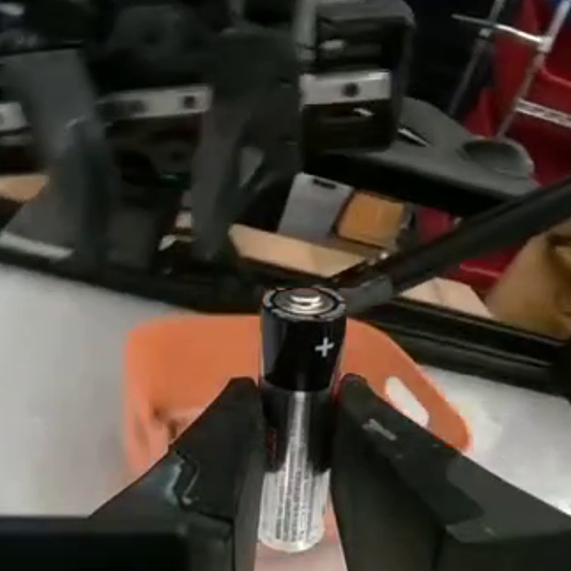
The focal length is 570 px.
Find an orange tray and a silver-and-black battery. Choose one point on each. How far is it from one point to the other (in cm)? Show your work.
Orange tray: pixel (190, 350), depth ≈ 28.4 cm
Silver-and-black battery: pixel (303, 312), depth ≈ 8.9 cm
Offset in the image plane ≈ 3.7 cm
Depth offset = 28.4 - 8.9 = 19.5 cm
Straight-line distance = √(offset in the image plane² + depth offset²) = √(3.7² + 19.5²) = 19.8 cm
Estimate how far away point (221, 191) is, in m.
0.17
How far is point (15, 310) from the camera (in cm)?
33.8
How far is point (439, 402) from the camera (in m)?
0.28
